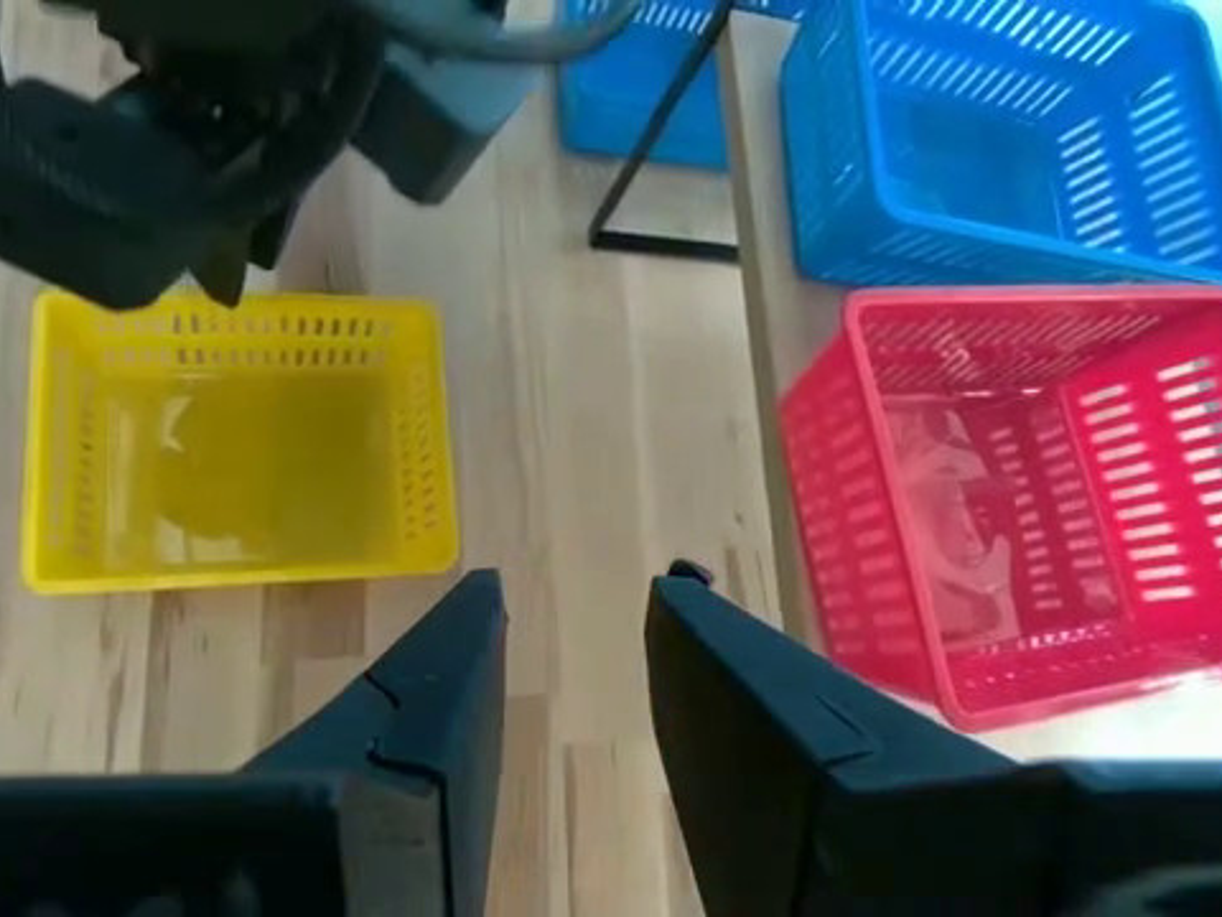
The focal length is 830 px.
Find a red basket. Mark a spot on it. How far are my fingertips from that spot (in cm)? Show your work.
Where the fingertips would meet: pixel (580, 600), depth ≈ 10.9 cm
Red basket: pixel (1042, 449), depth ≈ 30.6 cm
Ahead = object depth − fingertip depth = 30.6 − 10.9 = 19.7 cm
Right of the fingertips ≈ 19.2 cm
Down from the fingertips ≈ -2.2 cm
Distance = √(ahead² + right² + down²) = √(19.7² + 19.2² + (-2.2)²) = 27.6 cm
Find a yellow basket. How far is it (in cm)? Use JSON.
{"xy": [240, 454], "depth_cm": 36.3}
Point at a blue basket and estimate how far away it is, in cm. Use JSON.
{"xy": [1014, 143], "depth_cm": 34.4}
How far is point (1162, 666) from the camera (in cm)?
23.5
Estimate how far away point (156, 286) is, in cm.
19.3
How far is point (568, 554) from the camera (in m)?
0.397
